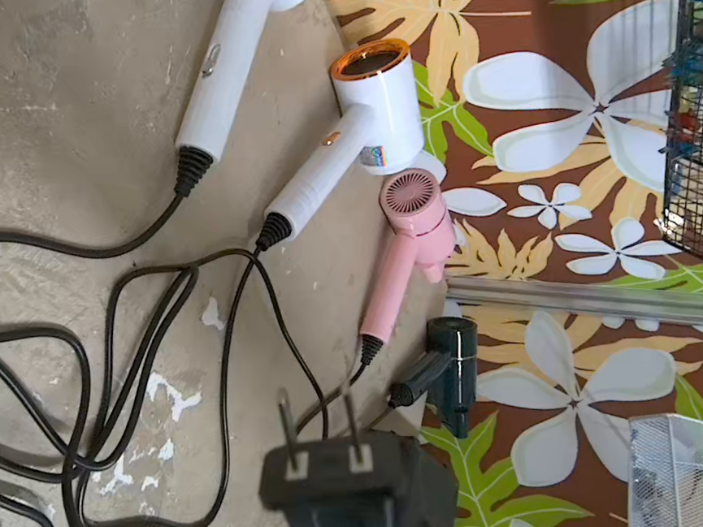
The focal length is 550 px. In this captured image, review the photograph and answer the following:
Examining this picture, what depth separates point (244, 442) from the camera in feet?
1.501

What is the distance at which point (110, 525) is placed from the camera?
324 millimetres

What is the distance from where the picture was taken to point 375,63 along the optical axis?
1.837ft

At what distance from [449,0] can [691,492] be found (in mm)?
647

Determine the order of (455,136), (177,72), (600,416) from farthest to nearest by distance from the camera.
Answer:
(600,416) > (455,136) > (177,72)

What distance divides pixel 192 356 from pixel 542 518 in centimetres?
64.3

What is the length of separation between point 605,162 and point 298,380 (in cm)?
45.0

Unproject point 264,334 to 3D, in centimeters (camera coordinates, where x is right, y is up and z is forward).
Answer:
(-7.9, -5.8, 47.6)

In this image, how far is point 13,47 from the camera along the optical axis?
24.4 cm

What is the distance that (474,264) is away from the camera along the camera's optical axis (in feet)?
3.274

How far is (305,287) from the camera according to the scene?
54.0cm

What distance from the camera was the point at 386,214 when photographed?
0.696 metres

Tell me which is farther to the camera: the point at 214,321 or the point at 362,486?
the point at 214,321

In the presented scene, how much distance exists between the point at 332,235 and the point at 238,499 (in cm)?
26.3

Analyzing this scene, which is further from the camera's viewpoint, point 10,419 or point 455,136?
point 455,136

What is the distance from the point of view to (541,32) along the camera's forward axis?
0.600 meters

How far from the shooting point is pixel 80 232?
11.40 inches

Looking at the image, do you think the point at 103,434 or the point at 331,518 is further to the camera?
the point at 103,434

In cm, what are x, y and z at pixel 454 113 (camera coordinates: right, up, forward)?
(11.5, 17.3, 71.6)

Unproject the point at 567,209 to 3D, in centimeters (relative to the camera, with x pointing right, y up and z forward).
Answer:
(27.1, 7.0, 82.6)

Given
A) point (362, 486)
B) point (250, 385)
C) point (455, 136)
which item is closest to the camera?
point (362, 486)

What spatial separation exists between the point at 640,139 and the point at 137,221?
1.900 ft

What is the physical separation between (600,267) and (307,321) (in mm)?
543
